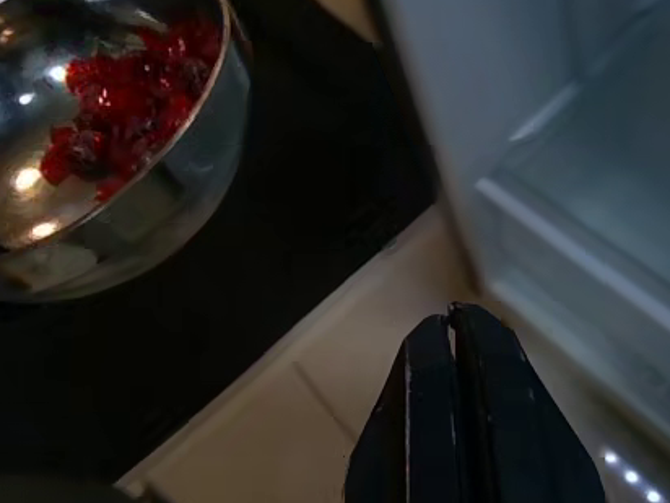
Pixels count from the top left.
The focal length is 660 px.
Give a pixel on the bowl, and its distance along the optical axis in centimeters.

(72, 127), 32.3 cm

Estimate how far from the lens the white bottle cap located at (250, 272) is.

I can't tell, because I don't see any white bottle cap.

